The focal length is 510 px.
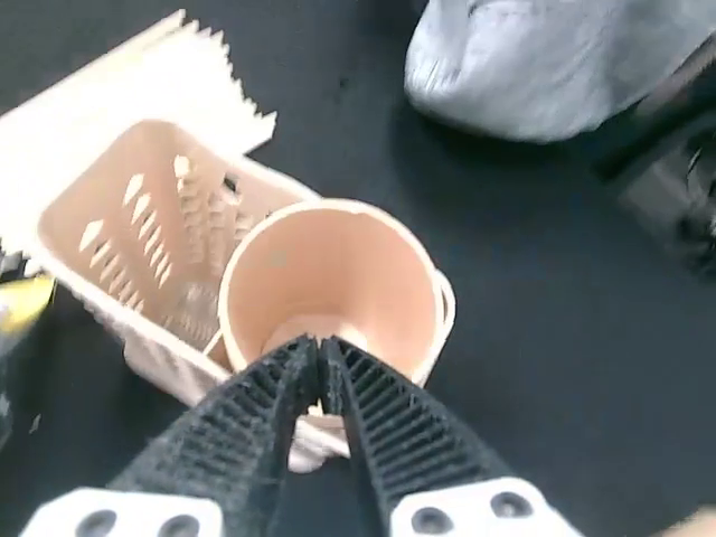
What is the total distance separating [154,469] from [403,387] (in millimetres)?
51

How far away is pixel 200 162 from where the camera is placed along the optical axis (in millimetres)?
229

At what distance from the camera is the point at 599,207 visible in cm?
44.2

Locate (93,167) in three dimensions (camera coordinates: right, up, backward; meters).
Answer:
(-0.101, 0.037, -0.200)

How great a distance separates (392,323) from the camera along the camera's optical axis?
0.725ft

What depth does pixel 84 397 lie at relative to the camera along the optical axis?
0.298 metres

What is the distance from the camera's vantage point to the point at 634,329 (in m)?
0.403

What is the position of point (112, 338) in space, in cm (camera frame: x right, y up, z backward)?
(-14.7, -4.7, -31.3)

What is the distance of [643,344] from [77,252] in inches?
15.60

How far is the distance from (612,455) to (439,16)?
0.328 metres

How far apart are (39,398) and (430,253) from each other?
27.1cm

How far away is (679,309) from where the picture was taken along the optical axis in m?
0.420

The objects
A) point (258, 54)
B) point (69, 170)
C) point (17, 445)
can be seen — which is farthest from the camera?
point (258, 54)

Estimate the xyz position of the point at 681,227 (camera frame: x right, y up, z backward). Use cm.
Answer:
(82.7, 8.6, -127.7)

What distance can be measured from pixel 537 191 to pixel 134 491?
41.3 cm

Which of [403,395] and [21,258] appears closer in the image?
[403,395]

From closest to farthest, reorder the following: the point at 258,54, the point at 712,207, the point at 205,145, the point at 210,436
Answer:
the point at 210,436
the point at 205,145
the point at 258,54
the point at 712,207

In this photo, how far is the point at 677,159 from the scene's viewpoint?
136.3 centimetres

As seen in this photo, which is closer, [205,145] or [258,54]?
[205,145]

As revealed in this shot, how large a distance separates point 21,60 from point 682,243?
1385 millimetres

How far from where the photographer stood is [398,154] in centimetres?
41.6

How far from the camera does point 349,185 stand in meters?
0.395
